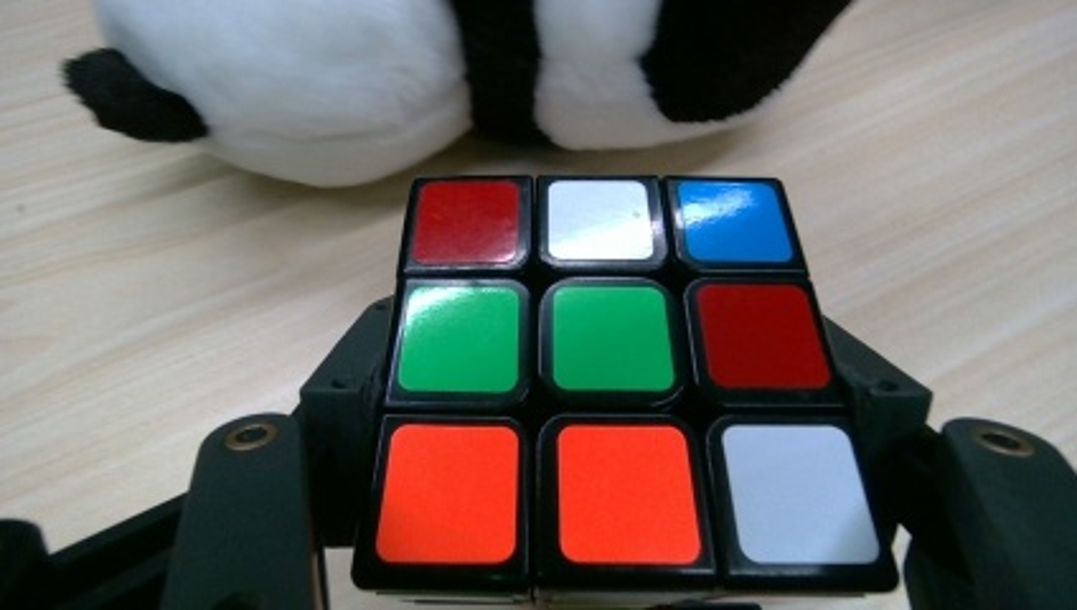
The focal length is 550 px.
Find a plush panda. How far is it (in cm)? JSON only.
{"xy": [323, 90], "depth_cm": 13.7}
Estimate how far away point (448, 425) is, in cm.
5.9
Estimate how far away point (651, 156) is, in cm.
20.4
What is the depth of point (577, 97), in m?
0.147
